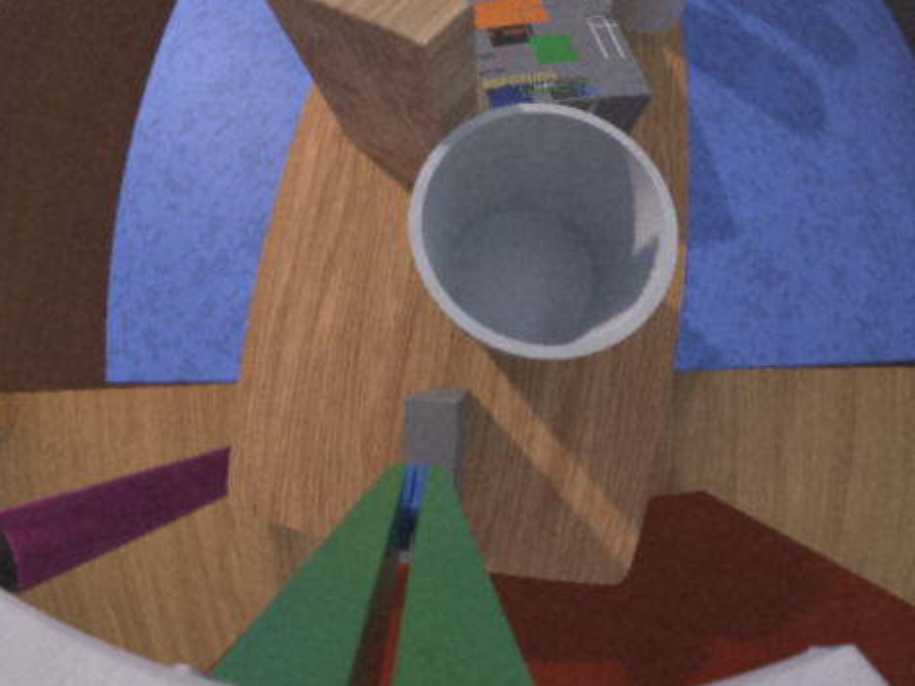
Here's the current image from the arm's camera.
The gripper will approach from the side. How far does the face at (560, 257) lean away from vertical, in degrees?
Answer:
90°
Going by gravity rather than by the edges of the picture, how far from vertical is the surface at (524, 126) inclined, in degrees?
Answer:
0°
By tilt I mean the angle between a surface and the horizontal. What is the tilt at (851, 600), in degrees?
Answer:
90°
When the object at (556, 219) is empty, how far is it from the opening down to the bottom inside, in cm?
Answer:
9.7 centimetres
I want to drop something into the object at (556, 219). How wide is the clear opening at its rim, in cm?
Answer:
8.8 centimetres
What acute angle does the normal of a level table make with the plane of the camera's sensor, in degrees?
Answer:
85°
